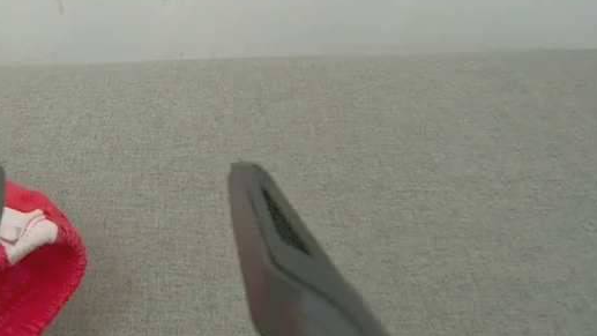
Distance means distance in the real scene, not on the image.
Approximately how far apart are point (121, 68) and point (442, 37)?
1.117 ft

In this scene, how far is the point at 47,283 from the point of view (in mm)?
208

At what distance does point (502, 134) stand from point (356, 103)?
0.083 metres

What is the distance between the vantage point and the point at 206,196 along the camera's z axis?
0.304 meters

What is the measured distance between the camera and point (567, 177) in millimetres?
355

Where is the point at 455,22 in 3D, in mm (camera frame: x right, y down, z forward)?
(148, -143, 611)

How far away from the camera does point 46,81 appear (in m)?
0.393

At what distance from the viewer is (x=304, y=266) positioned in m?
0.087

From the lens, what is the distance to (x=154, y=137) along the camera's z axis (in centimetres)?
34.1

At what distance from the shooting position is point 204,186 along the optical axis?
12.19 inches

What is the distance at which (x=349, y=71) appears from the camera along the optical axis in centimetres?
43.5

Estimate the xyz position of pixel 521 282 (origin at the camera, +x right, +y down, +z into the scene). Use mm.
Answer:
(92, 48, 290)

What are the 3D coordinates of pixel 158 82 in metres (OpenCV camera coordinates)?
(-0.097, -0.060, 0.400)

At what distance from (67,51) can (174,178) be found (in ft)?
1.075

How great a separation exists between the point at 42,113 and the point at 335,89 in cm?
19.9

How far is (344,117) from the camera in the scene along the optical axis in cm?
38.1

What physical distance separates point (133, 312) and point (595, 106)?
32.1cm

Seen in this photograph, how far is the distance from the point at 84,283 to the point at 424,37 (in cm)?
46.4
